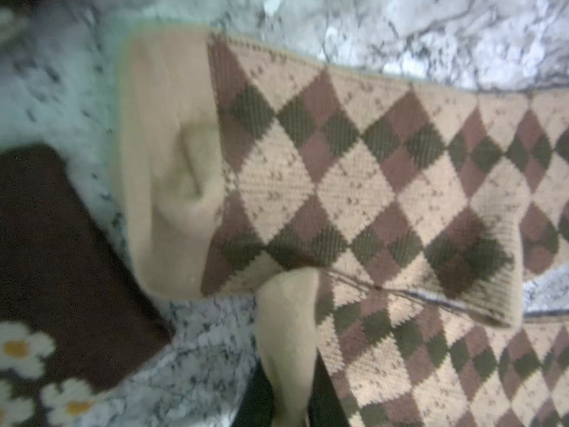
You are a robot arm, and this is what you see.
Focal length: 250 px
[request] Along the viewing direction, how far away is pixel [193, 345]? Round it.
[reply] 9 centimetres
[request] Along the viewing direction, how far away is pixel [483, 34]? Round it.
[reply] 10 centimetres
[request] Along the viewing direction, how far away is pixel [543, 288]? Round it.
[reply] 12 centimetres
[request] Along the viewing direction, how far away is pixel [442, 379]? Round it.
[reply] 11 centimetres
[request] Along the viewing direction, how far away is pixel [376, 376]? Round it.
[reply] 10 centimetres
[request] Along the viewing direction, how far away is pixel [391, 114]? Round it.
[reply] 9 centimetres
